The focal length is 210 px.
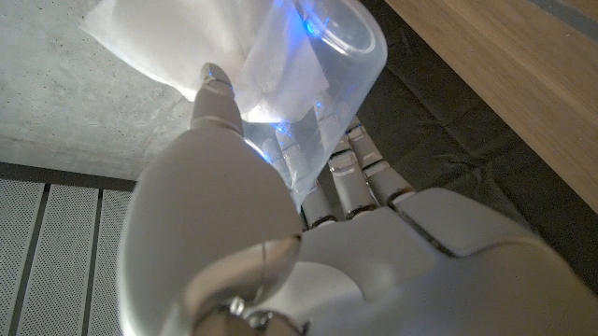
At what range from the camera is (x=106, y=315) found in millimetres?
976

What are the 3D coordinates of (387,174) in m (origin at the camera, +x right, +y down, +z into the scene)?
(0.052, 0.000, 0.116)

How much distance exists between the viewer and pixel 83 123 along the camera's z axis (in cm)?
92.7

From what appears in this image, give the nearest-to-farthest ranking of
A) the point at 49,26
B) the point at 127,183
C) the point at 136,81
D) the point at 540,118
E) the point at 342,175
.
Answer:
1. the point at 342,175
2. the point at 540,118
3. the point at 49,26
4. the point at 136,81
5. the point at 127,183

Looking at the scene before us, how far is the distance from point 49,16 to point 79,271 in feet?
3.166

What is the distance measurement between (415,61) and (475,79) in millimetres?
168

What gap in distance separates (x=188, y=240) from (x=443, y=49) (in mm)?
583

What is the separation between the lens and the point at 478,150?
0.411 m

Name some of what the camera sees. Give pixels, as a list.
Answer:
- measuring cup (313, 76)

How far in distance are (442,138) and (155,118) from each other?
1.173 meters

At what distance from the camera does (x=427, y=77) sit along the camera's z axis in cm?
50.1

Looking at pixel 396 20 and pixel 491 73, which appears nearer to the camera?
pixel 491 73

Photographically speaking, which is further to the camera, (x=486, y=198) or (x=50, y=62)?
(x=50, y=62)

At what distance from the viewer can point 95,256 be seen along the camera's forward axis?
1038 mm

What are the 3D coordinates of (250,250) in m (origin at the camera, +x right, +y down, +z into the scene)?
(-0.010, 0.016, 0.046)

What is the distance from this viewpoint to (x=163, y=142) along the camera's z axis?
1155mm

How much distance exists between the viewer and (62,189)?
3.442 ft

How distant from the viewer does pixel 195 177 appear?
5.1 centimetres
